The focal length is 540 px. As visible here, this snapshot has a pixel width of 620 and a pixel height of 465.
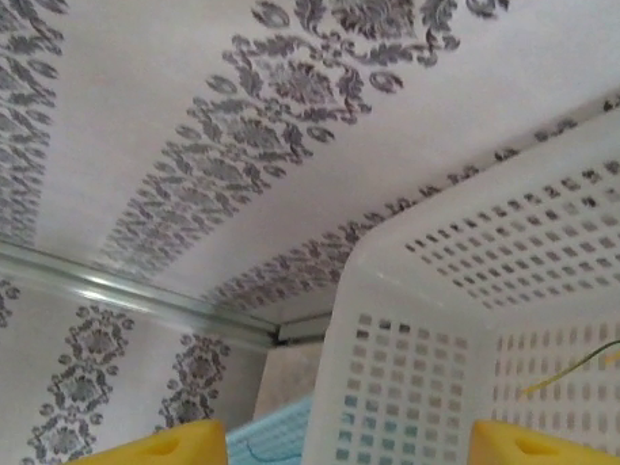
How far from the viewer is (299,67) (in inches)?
9.27

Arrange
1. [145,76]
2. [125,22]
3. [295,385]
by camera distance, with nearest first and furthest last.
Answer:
1. [125,22]
2. [145,76]
3. [295,385]

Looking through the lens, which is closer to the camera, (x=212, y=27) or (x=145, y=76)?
(x=212, y=27)

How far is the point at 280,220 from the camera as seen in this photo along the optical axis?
0.404m

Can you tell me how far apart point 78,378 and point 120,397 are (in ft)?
0.180

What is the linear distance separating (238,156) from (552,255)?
0.618 feet

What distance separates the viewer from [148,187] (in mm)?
401

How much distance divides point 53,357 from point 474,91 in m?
0.601

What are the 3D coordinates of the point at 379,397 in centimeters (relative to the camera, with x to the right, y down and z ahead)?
(4.3, 10.2, 32.3)

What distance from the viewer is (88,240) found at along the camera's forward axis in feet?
1.852

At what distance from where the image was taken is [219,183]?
36.9 centimetres

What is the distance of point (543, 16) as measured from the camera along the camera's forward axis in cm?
17.8

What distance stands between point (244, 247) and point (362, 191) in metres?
0.181

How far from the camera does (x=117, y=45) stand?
0.252m

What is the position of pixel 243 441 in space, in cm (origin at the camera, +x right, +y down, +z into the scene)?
(-6.2, 19.6, 49.9)

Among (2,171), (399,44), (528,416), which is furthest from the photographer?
(2,171)

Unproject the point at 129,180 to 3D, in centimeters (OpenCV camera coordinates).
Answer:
(-13.1, -3.7, 39.8)

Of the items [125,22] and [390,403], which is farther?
[390,403]

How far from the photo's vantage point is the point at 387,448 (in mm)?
315

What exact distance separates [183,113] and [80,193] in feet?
0.633

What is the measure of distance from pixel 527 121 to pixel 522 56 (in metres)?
0.041

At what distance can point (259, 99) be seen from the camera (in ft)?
0.871

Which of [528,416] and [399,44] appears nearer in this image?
[399,44]
